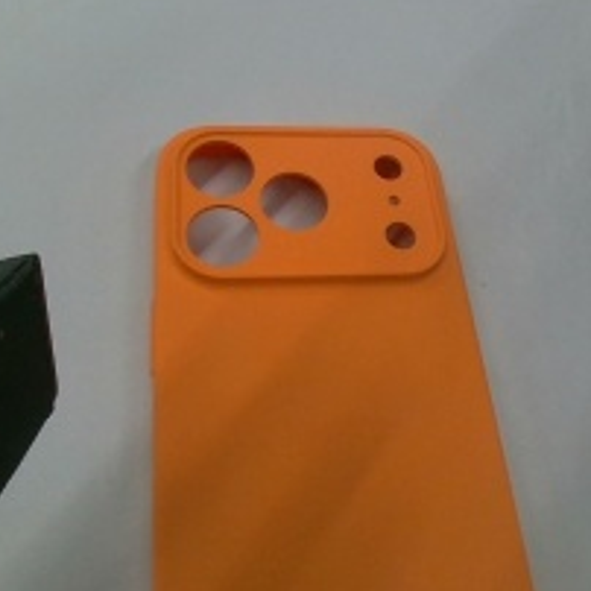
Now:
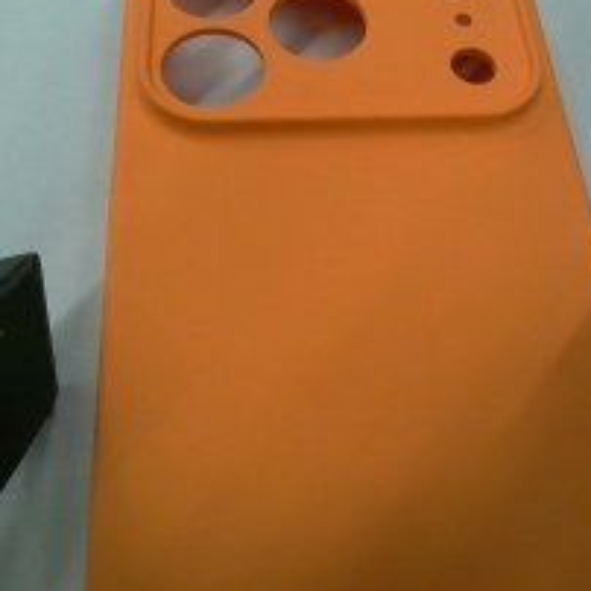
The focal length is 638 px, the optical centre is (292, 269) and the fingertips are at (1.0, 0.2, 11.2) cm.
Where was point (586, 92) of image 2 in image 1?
[478, 243]
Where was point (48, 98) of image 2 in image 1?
[93, 245]
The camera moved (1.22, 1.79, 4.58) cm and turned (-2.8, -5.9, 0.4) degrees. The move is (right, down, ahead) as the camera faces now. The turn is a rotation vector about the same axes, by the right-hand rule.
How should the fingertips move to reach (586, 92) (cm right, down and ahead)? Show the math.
Match in image 1: (478, 243)
Lens distortion: small
Corrected for the turn = (478, 243) rotated by (2.8, 5.9, -0.4) degrees = (552, 209)
Parallax in y = 209 - 92 = 117 px
Pixels from centre = 209 - 269 = -60 px
Depth = (focal length × move down - pixels from centre × move ahead) / parallax = (638 × 1.79 - (-60) × 4.58) / 117 = (1142.02 - (-274.8)) / 117 = 1416.82 / 117 = 12.1 cm
Right of the camera = (x - centre x) × depth / focal length = (586 - 292) × 12.1 / 638 = 5.6 cm
Down from the camera = (y - centre y) × depth / focal length = (92 - 269) × 12.1 / 638 = -3.4 cm
From the fingertips = (right, down, depth) - fingertips = (5.6, -3.4, 12.1) - (1.0, 0.2, 11.2) = (4.6, -3.6, 0.9) cm
Between the fingers? no
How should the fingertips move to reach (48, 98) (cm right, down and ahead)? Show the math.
Match in image 1: (93, 245)
Lens distortion: small
Corrected for the turn = (93, 245) rotated by (2.8, 5.9, -0.4) degrees = (162, 216)
Parallax in y = 216 - 98 = 118 px
Pixels from centre = 216 - 269 = -53 px
Depth = (focal length × move down - pixels from centre × move ahead) / parallax = (638 × 1.79 - (-53) × 4.58) / 118 = (1142.02 - (-242.74)) / 118 = 1384.76 / 118 = 11.7 cm
Right of the camera = (x - centre x) × depth / focal length = (48 - 292) × 11.7 / 638 = -4.5 cm
Down from the camera = (y - centre y) × depth / focal length = (98 - 269) × 11.7 / 638 = -3.1 cm
From the fingertips = (right, down, depth) - fingertips = (-4.5, -3.1, 11.7) - (1.0, 0.2, 11.2) = (-5.5, -3.3, 0.5) cm
Between the fingers? no
